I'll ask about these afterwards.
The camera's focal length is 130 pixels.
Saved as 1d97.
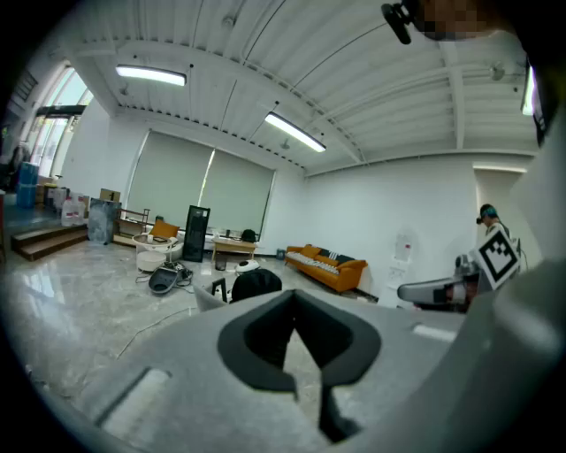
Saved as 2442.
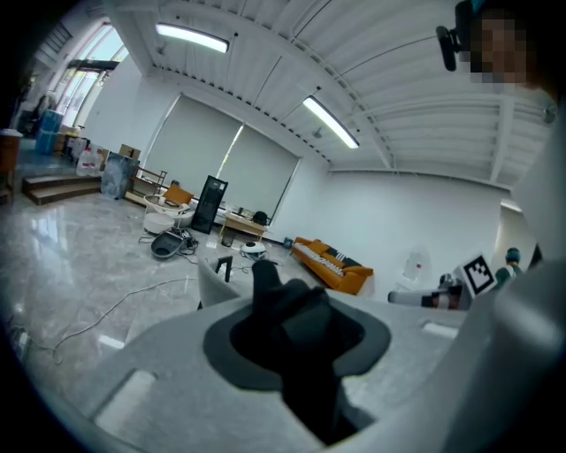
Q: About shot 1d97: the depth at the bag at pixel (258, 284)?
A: I'd say 1.6 ft.
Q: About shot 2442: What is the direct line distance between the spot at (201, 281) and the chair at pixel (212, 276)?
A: Around 0.3 ft.
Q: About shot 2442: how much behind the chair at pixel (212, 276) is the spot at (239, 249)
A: Just about 6.5 ft.
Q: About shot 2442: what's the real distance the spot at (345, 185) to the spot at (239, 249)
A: They're about 9.5 ft apart.
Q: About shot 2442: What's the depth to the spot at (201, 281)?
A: Roughly 1.2 ft.
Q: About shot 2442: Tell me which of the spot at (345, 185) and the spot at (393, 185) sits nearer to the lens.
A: The spot at (393, 185) is closer.
